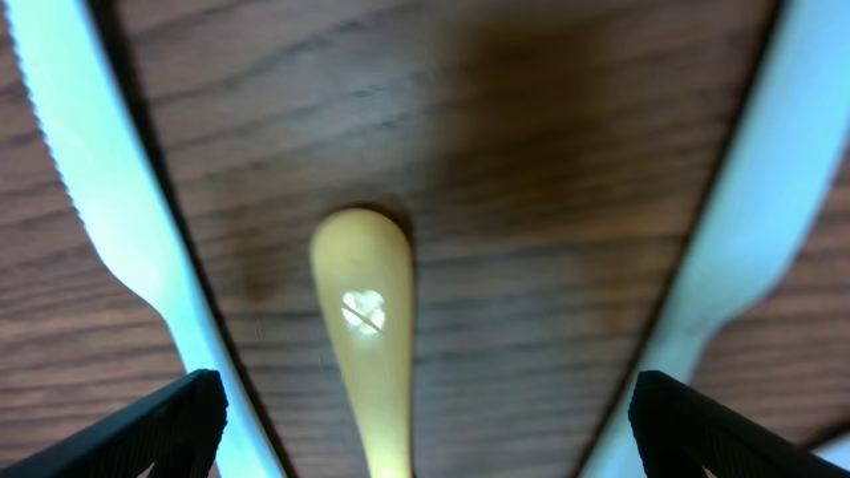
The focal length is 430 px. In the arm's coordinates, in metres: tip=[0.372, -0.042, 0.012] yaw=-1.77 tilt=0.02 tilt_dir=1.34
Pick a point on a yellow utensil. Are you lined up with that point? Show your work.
Yellow utensil: pixel (361, 256)
Spot straight below the gripper: (422, 339)
Error right in the picture ≈ -0.014 m
Error up in the picture ≈ 0.026 m
Picture right, in the arm's axes = (cos(yaw), sin(yaw)) = (cos(-1.77), sin(-1.77)) = (-0.198, -0.980)
Picture up, in the arm's axes = (-sin(yaw), cos(yaw)) = (0.980, -0.198)
Move = error right · picture right + error up · picture up = -0.014 · (-0.198, -0.980) + 0.026 · (0.980, -0.198) = (0.028, 0.009) m
Goal = tip + move = (0.372, -0.042) + (0.028, 0.009) = (0.400, -0.033) m
Distance to move = √(0.028² + 0.009²) = 0.029 m
Lined up (within 0.02 m)? 0.029 ≥ 0.02, so no
